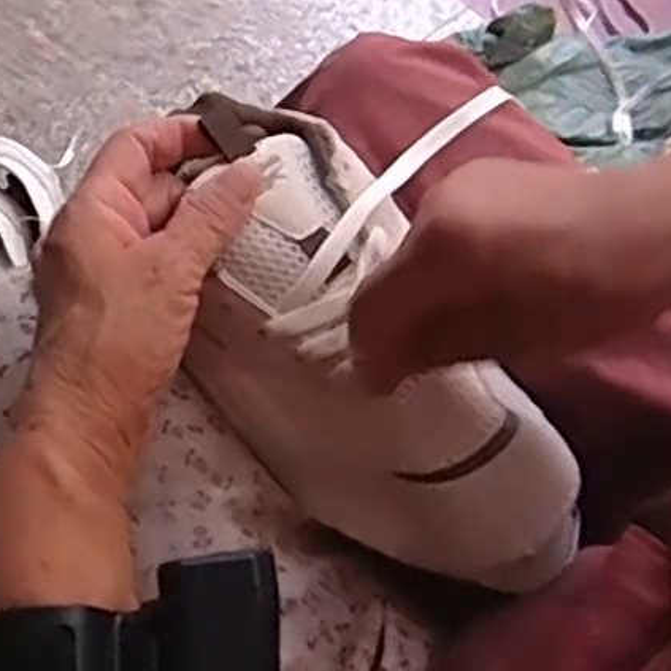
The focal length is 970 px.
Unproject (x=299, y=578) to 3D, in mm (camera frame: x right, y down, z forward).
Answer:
(-15, 88, 374)

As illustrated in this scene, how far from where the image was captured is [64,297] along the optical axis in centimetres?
32.0

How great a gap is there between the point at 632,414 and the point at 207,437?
16.7cm

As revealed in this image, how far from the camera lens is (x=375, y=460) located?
37.4cm

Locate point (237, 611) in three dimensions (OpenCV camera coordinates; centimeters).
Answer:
(-3.0, 7.8, 29.1)

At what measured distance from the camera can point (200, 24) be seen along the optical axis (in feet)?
3.21

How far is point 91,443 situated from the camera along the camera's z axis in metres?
0.30

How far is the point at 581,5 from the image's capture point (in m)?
1.03

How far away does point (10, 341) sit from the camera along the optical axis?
0.38 meters

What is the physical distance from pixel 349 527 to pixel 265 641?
9.6 centimetres

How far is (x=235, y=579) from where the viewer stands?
11.47 inches

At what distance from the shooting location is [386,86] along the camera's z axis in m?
0.45

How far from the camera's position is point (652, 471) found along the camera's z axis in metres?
0.40

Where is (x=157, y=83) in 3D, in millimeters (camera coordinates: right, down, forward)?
(-181, -256, 946)
